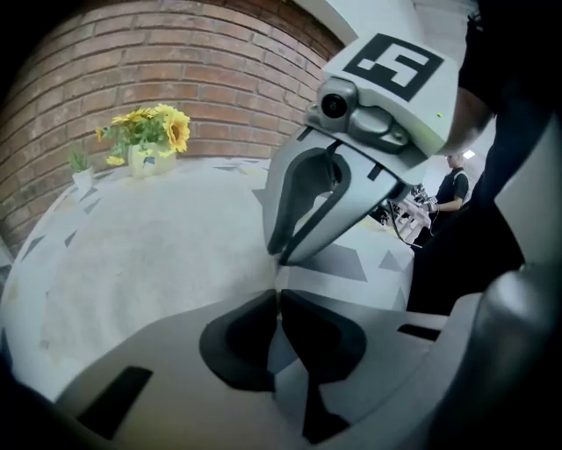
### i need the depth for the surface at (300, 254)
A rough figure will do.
11 centimetres

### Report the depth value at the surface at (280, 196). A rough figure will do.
12 centimetres

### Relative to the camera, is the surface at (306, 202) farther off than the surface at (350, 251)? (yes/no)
no

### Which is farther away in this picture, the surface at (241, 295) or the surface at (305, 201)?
the surface at (305, 201)

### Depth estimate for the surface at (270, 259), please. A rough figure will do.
14 centimetres

